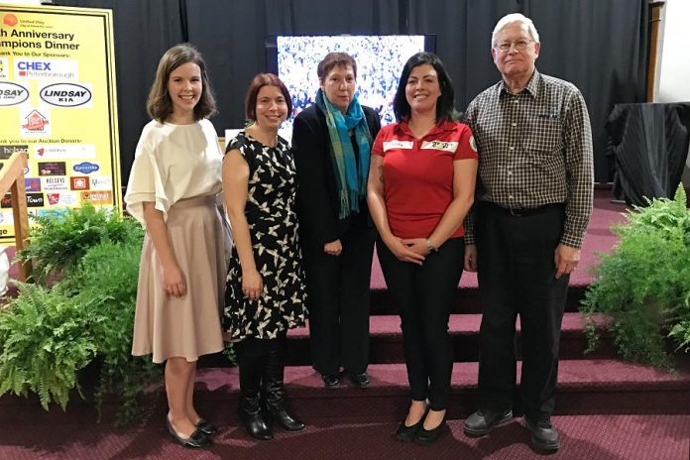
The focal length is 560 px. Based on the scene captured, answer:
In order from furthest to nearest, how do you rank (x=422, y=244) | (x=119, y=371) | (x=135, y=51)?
(x=135, y=51) → (x=119, y=371) → (x=422, y=244)

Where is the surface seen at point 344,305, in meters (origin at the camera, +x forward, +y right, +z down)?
(2.38, 0.00, 0.32)

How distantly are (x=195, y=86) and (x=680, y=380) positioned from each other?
243 centimetres

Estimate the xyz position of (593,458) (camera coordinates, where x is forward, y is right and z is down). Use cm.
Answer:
(219, 97, 89)

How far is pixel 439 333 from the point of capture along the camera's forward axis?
216 centimetres

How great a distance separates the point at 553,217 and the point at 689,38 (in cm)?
469

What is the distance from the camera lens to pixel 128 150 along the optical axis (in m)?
5.79

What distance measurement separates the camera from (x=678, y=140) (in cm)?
476

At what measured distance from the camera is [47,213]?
3148mm

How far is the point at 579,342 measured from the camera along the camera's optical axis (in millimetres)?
2797

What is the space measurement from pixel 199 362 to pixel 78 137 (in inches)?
108

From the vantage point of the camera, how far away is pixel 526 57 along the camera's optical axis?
2.02 meters

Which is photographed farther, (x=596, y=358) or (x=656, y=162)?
(x=656, y=162)

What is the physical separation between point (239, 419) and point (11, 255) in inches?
108

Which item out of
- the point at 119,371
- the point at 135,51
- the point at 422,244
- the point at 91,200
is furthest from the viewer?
the point at 135,51

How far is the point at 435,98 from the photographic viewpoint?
6.78 feet

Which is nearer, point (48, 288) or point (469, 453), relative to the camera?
point (469, 453)

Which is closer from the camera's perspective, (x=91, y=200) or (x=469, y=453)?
(x=469, y=453)

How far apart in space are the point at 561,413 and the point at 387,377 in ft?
2.64

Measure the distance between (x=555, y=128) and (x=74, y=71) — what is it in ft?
13.0

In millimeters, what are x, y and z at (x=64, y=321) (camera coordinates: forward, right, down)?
(2428, -1212, 397)

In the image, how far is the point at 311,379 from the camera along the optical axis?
2.60 m

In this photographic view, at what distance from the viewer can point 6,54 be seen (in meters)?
4.35
